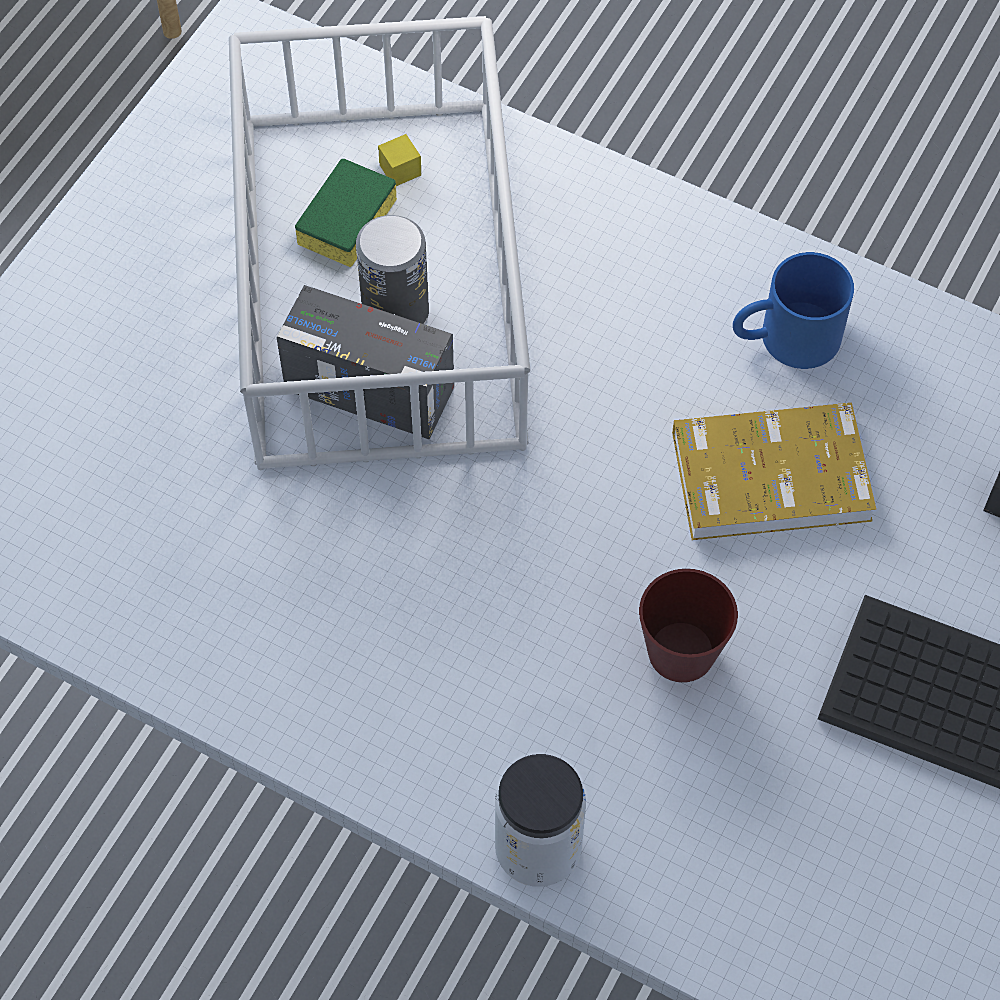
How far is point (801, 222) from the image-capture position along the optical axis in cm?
308.0

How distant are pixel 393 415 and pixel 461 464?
0.080m

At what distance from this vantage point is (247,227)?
2.099 meters

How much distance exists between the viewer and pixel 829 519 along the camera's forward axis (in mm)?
2017

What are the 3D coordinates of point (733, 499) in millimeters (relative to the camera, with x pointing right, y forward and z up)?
(218, 2011, 0)

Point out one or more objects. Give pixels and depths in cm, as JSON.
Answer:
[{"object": "can", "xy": [393, 267], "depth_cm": 202.1}, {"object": "jar", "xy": [539, 820], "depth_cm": 174.6}]

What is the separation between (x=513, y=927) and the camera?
257.5cm

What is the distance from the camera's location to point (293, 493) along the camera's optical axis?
2.042 metres

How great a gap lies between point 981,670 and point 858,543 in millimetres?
169

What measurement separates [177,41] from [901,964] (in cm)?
196.6

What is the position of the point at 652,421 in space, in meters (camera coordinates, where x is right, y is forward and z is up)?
(0.147, 2.081, 0.076)

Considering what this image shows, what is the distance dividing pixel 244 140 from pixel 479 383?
336 mm

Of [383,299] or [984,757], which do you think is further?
[383,299]

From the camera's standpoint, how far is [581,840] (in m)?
1.821

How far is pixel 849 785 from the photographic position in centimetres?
189.9

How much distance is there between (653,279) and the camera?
2.162 metres

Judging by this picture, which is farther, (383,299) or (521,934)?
(521,934)
